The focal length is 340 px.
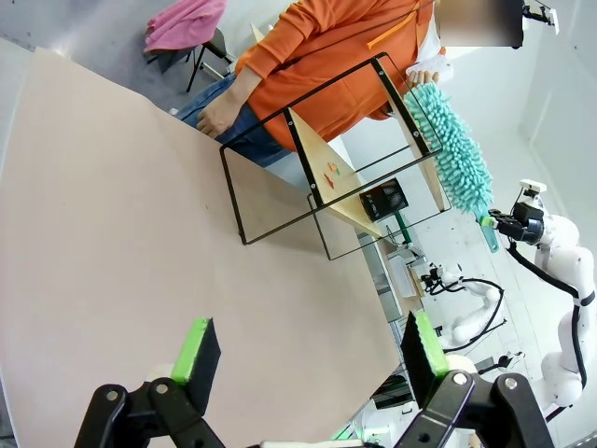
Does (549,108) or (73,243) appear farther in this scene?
(549,108)

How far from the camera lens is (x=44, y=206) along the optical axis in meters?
0.266

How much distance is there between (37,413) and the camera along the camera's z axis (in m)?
0.178

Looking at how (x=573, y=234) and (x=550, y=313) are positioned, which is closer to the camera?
(x=573, y=234)

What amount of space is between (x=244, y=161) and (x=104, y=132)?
0.376 metres

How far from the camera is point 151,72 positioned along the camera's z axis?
1961mm

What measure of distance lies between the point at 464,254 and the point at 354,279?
3.164 meters

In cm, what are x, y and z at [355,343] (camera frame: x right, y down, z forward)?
(13.3, 26.9, 85.3)

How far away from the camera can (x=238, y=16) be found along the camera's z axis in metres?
2.217

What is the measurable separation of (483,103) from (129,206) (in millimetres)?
3673

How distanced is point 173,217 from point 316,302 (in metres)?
0.410

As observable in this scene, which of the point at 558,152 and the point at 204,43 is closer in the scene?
the point at 204,43

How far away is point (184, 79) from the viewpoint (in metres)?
2.298

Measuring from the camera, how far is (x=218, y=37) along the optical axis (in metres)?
2.019

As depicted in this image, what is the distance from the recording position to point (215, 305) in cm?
45.0

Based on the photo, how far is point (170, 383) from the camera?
0.303 ft

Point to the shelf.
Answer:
[326,168]

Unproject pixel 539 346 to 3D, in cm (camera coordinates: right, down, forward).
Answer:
(253.4, 114.3, 290.1)
